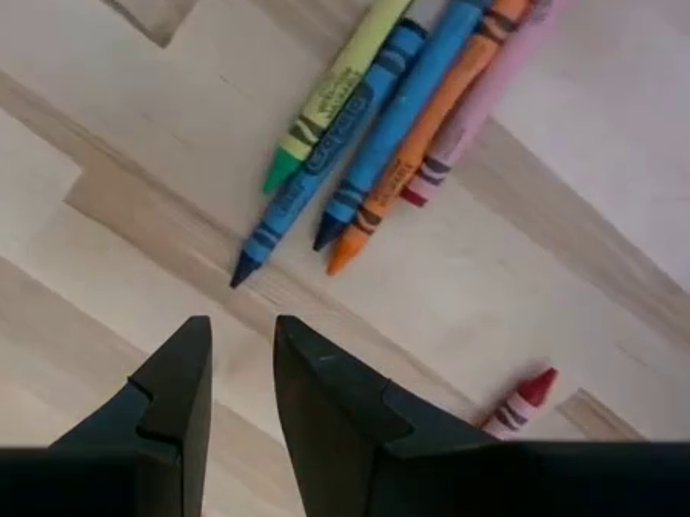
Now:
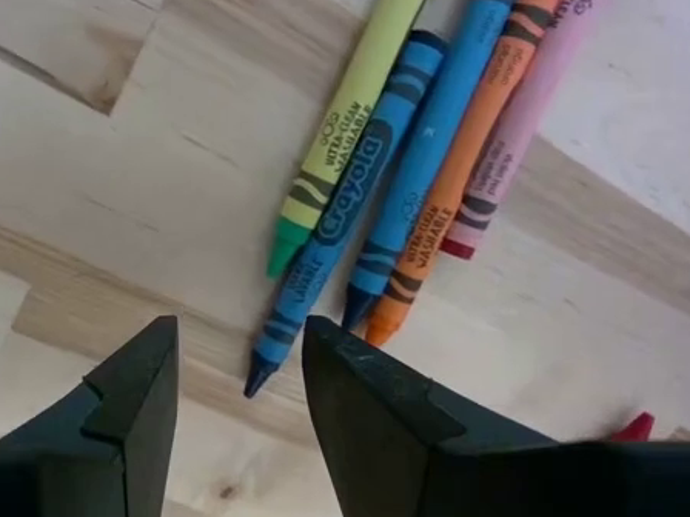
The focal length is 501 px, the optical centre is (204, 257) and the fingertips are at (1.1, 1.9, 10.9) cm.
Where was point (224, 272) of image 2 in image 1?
[230, 184]
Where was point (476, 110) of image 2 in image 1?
[444, 88]
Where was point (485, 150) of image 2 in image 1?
[447, 122]
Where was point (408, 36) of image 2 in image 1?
[399, 21]
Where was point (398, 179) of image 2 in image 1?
[374, 133]
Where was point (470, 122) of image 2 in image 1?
[438, 97]
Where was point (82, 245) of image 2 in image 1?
[127, 145]
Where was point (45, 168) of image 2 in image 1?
[111, 82]
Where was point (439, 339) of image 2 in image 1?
[389, 271]
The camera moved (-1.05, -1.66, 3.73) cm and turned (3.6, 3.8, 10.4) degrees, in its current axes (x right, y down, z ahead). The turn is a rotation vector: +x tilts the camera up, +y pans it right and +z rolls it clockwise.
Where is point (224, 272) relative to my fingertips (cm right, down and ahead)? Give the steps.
In image 1: (230, 184)
Lens distortion: small
With the camera's turn undone = (230, 184) rotated by (-3.6, -3.8, -10.4) degrees = (186, 215)
Parallax in y = 215 - 272 = -57 px
Pixels from centre = 215 - 257 = -42 px
Depth = (focal length * move down - pixels from centre * move ahead) / parallax = (501 * (-1.66) - (-42) * 3.73) / (-57) = (-831.66 - (-156.66)) / (-57) = -675 / (-57) = 11.8 cm
Right of the camera = (x - centre x) * depth / focal length = (224 - 204) * 11.8 / 501 = 0.5 cm
Down from the camera = (y - centre y) * depth / focal length = (272 - 257) * 11.8 / 501 = 0.4 cm
Offset = (right, down, depth) - fingertips = (0.5, 0.4, 11.8) - (1.1, 1.9, 10.9) = (-0.6, -1.5, 0.9) cm
Between the fingers? maybe
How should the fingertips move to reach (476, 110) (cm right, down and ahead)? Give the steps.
In image 1: (444, 88)
Lens distortion: small
With the camera's turn undone = (444, 88) rotated by (-3.6, -3.8, -10.4) degrees = (370, 91)
Parallax in x = 370 - 476 = -106 px
Pixels from centre = 370 - 204 = 166 px
Depth = (focal length * move right - pixels from centre * move ahead) / parallax = (501 * (-1.05) - 166 * 3.73) / (-106) = (-526.05 - 619.18) / (-106) = -1145.23 / (-106) = 10.8 cm
Right of the camera = (x - centre x) * depth / focal length = (476 - 204) * 10.8 / 501 = 5.9 cm
Down from the camera = (y - centre y) * depth / focal length = (110 - 257) * 10.8 / 501 = -3.2 cm
Offset = (right, down, depth) - fingertips = (5.9, -3.2, 10.8) - (1.1, 1.9, 10.9) = (4.8, -5.1, -0.1) cm
Between the fingers? no
